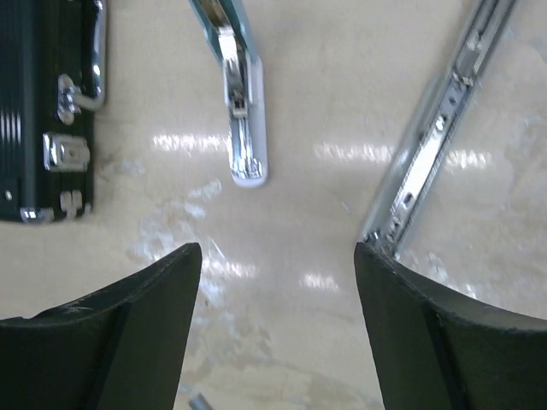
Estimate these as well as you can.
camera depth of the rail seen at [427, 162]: 23.0 centimetres
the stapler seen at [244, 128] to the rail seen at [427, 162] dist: 13.5 centimetres
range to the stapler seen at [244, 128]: 25.7 centimetres
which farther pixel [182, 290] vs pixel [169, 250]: pixel [169, 250]
